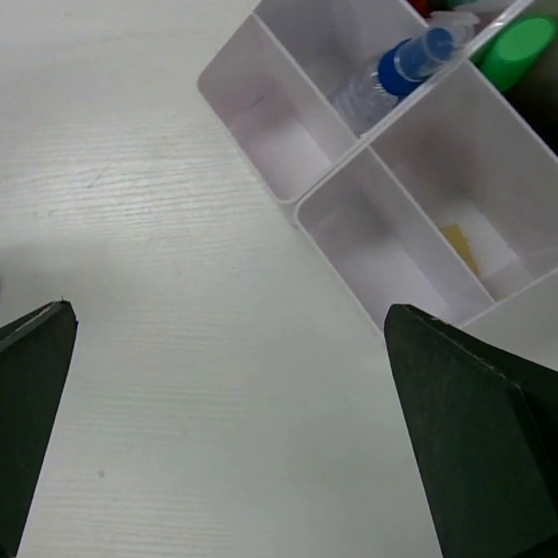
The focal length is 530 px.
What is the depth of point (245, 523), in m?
0.319
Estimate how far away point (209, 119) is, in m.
0.367
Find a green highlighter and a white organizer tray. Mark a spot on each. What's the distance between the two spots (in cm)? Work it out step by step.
Green highlighter: at (527, 38), depth ~ 20.8 cm
White organizer tray: at (452, 158), depth ~ 29.8 cm
Offset in the image plane ~ 3.5 cm
Depth offset = 29.8 - 20.8 = 9.0 cm
Straight-line distance = sqrt(offset in the image plane**2 + depth offset**2) = sqrt(3.5**2 + 9.0**2) = 9.7 cm
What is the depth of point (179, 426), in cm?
33.7
